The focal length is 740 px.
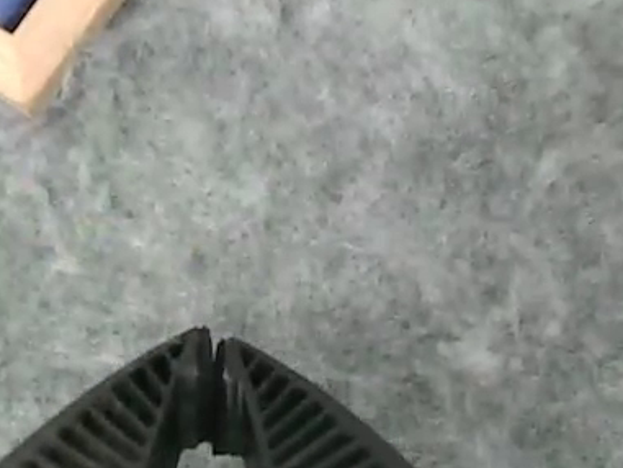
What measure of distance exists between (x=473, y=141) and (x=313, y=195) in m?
0.034

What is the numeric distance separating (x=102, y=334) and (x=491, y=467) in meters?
0.077

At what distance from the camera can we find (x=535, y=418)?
0.481 ft

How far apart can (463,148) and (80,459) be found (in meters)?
0.092

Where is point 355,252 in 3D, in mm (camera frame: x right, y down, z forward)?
(8, 4, 142)

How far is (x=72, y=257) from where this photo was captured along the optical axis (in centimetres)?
13.2

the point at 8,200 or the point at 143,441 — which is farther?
the point at 8,200

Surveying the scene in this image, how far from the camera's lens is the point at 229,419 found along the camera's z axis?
0.116m

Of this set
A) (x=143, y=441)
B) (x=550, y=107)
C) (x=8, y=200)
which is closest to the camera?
(x=143, y=441)

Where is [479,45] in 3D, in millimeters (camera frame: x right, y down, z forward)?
(33, -37, 150)

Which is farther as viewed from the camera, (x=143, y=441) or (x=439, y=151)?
(x=439, y=151)

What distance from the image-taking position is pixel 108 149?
0.135 metres

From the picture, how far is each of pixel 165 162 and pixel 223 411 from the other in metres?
0.047

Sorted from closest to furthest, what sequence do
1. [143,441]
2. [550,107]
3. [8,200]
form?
[143,441] < [8,200] < [550,107]

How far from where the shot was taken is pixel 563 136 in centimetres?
15.2

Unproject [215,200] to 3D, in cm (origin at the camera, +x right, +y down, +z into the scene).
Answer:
(-1.8, -0.6, 13.8)

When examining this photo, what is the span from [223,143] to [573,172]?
6.9cm

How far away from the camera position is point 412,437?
5.59 inches

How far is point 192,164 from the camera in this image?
0.138 meters

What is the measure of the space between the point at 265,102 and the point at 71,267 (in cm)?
4.8

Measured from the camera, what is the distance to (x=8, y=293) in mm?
130

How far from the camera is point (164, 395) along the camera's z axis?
111 millimetres

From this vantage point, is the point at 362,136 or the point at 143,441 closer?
the point at 143,441
